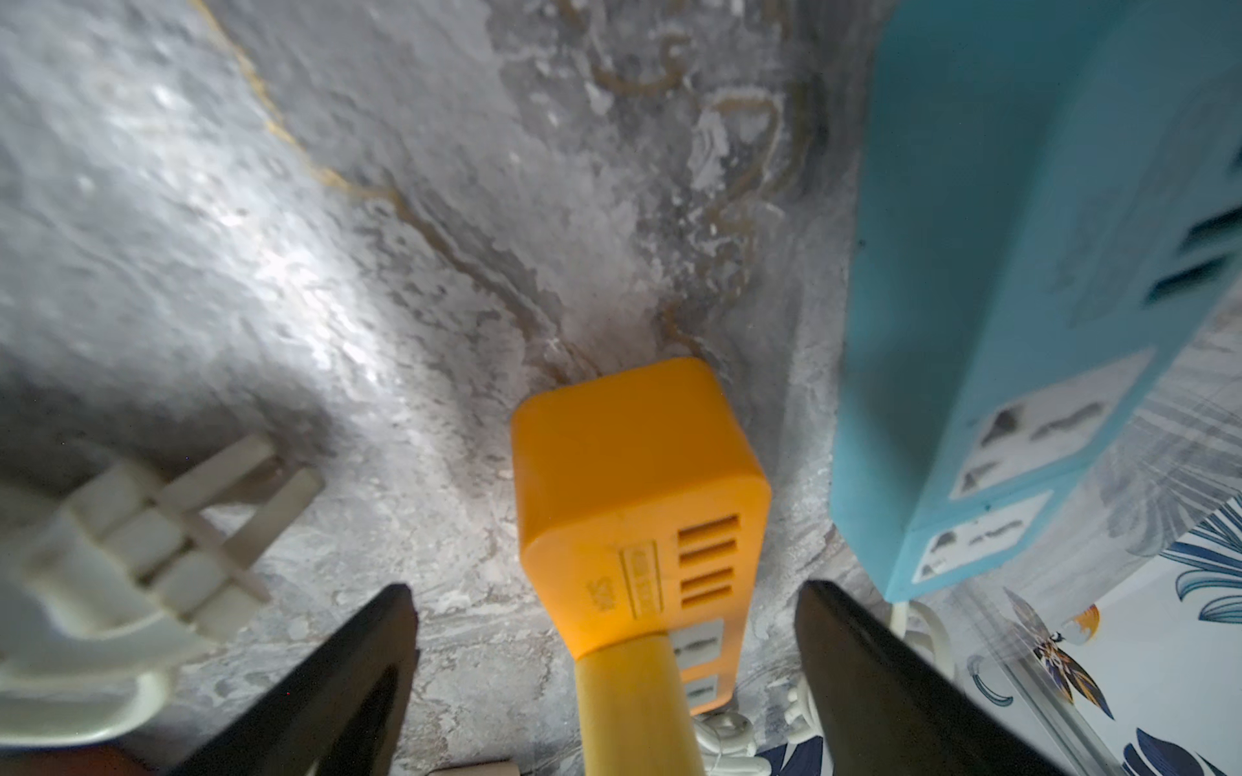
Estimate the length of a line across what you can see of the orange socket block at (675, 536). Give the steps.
True span ≈ 4.7 cm
Endpoints: (520, 548), (763, 530)
Span in the image = √((763 − 520)² + (548 − 530)²) = 244 px
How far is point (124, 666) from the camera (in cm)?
7.2
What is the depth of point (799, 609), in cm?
9.9
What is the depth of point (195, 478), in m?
0.080
